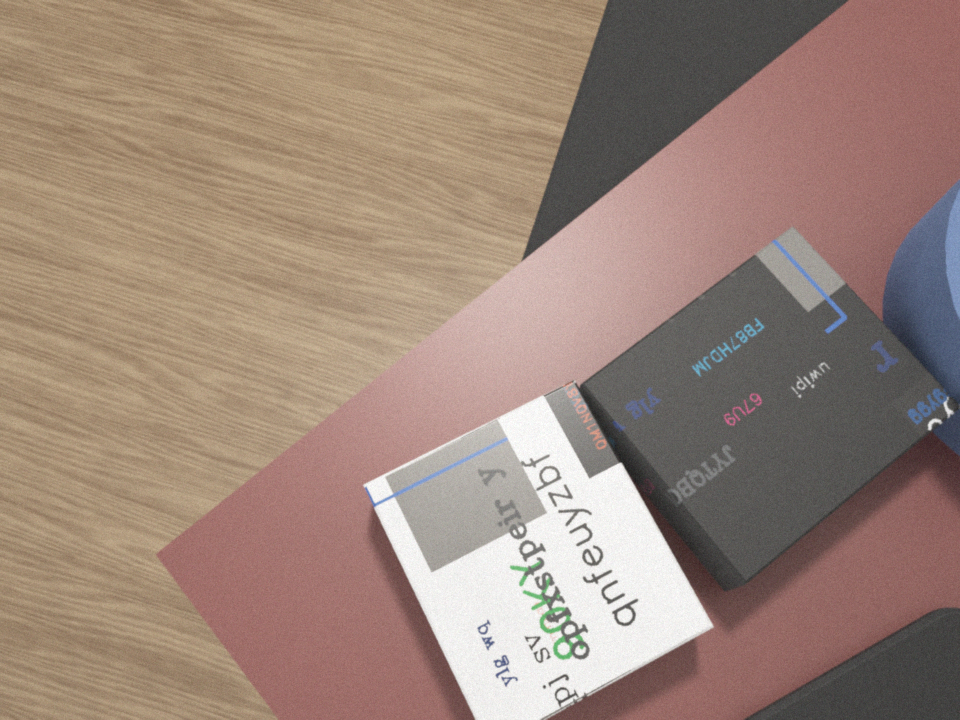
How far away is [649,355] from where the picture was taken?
0.301 metres

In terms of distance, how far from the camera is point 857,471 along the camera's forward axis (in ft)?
0.953

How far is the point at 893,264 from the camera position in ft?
1.102

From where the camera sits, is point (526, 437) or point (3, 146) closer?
point (526, 437)

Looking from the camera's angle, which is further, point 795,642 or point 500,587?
point 795,642

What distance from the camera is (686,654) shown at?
0.301 meters

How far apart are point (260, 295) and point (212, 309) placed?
0.061 m

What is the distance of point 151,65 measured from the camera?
52.60 inches

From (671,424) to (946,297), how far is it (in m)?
0.087

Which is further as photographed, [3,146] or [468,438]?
[3,146]

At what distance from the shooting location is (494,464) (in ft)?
0.959

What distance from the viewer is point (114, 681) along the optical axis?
1098mm

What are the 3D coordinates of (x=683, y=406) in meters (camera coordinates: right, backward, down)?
(0.061, -0.297, 0.014)

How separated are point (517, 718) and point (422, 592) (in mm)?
43

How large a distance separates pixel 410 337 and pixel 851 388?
94.1 centimetres

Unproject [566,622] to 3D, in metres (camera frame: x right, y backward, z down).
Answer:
(0.024, -0.279, 0.074)

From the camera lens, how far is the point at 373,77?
1.329m

